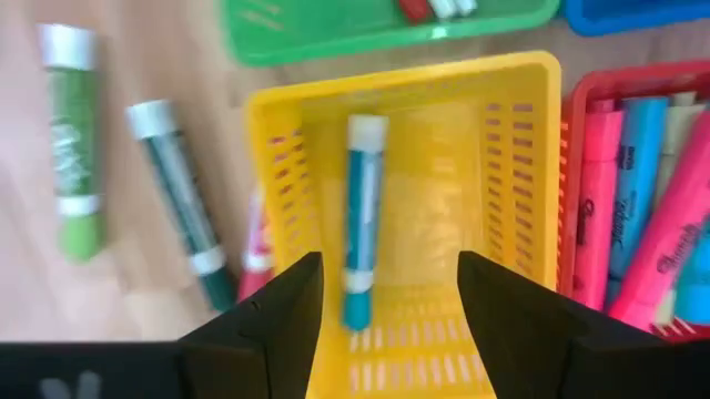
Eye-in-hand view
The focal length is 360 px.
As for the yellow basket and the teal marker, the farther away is the teal marker.
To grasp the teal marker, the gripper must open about 15 mm.
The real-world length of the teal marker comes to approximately 117 mm.
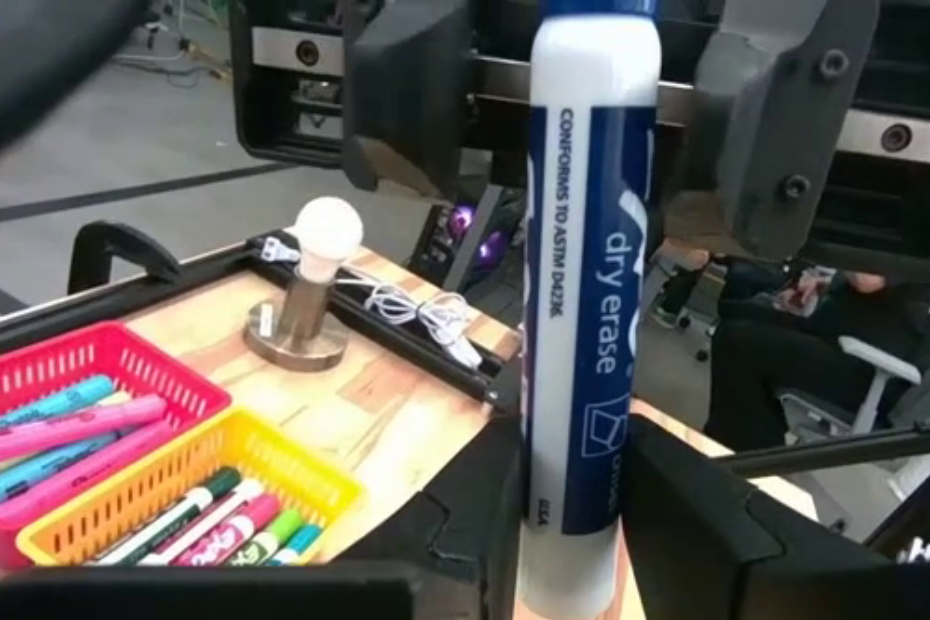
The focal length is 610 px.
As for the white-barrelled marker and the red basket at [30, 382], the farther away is the red basket.
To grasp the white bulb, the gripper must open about 74 mm.
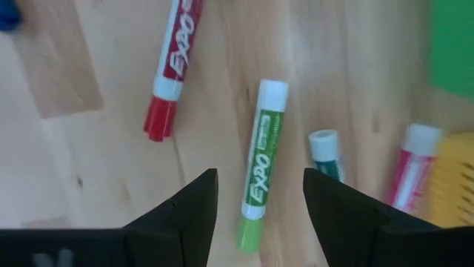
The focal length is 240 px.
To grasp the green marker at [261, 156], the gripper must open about 16 mm.
